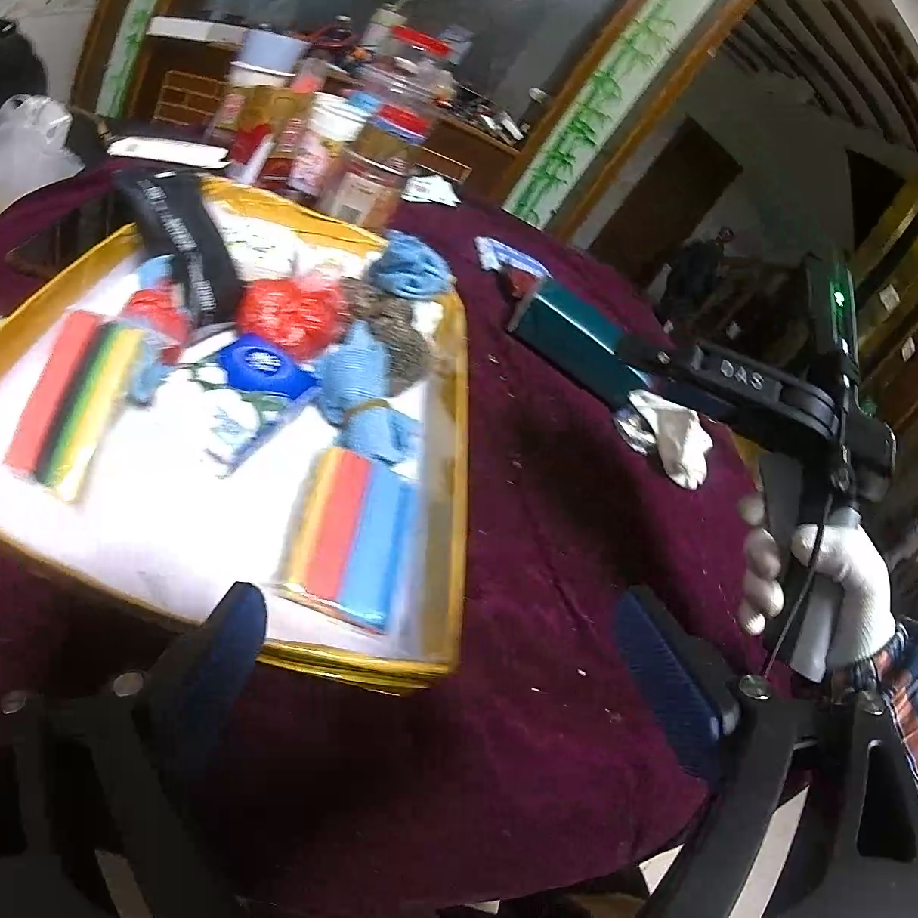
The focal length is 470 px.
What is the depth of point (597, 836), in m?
0.159
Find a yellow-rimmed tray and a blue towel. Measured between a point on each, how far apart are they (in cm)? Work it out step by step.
Yellow-rimmed tray: at (446, 431), depth ≈ 24.5 cm
Blue towel: at (353, 374), depth ≈ 23.1 cm
Offset across the image ≈ 5.5 cm
Depth offset = 24.5 - 23.1 = 1.4 cm
Distance = sqrt(offset across the image^2 + depth offset^2) = sqrt(5.5^2 + 1.4^2) = 5.7 cm
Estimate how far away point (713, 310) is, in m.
2.918
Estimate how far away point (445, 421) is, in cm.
25.2
